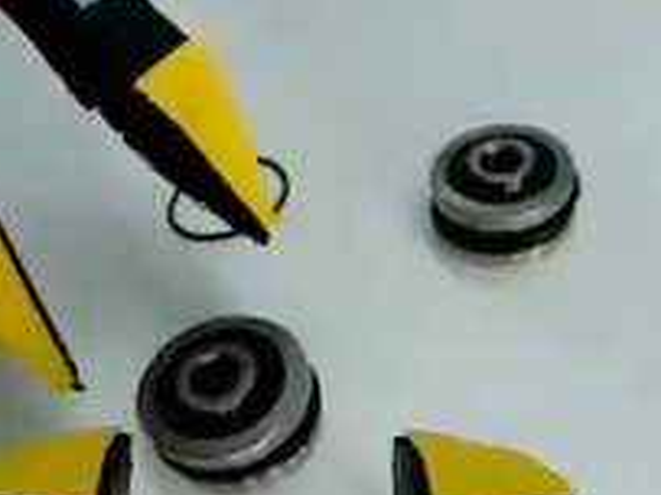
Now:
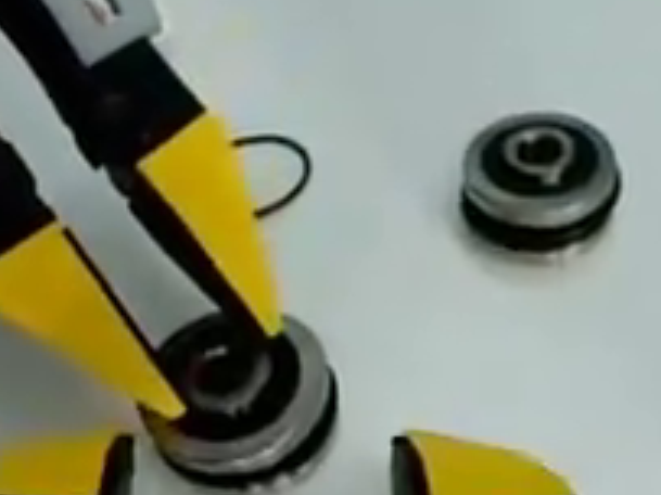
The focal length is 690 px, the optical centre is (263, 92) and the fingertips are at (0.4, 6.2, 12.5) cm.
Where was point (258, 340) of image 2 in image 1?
[245, 345]
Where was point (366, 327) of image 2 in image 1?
[345, 331]
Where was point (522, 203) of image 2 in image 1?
[486, 210]
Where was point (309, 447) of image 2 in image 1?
[295, 443]
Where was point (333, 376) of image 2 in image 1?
[315, 376]
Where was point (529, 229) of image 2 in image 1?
[494, 234]
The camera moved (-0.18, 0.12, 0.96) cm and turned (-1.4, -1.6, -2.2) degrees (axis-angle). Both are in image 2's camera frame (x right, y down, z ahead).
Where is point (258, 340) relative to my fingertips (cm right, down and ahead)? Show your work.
Match in image 1: (245, 345)
Lens distortion: too large to triangulate
Depth by eye ≈ 13.9 cm
Right of the camera ≈ -0.1 cm
Down from the camera ≈ 5.2 cm
From the fingertips = (right, down, depth) - fingertips = (-0.1, 5.2, 13.9) - (0.4, 6.2, 12.5) = (-0.5, -1.0, 1.4) cm
Between the fingers? maybe
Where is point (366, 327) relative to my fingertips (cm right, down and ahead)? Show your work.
Match in image 1: (345, 331)
Lens distortion: too large to triangulate
Depth by eye ≈ 15.7 cm
Right of the camera ≈ 2.4 cm
Down from the camera ≈ 5.6 cm
From the fingertips = (right, down, depth) - fingertips = (2.4, 5.6, 15.7) - (0.4, 6.2, 12.5) = (2.0, -0.6, 3.2) cm
Between the fingers? no
